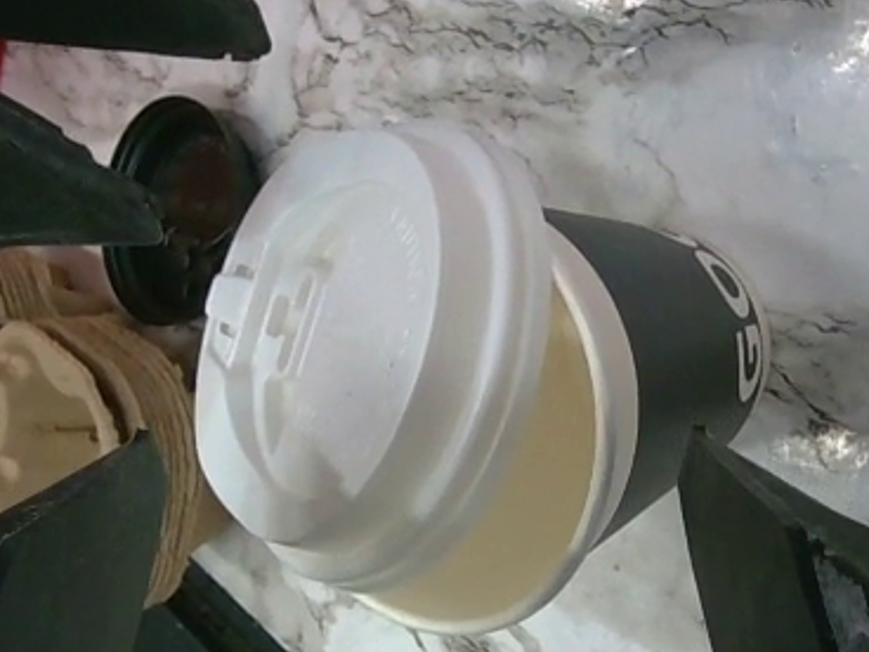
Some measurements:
After going 1cm forward, am I still short of the white lid? Answer in JSON.

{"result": true}

Tell me the sideways distance I'd have to cover to line up with the white lid. I need it in centimeters. Answer in JSON. Use signs: + is right.

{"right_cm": -0.6}

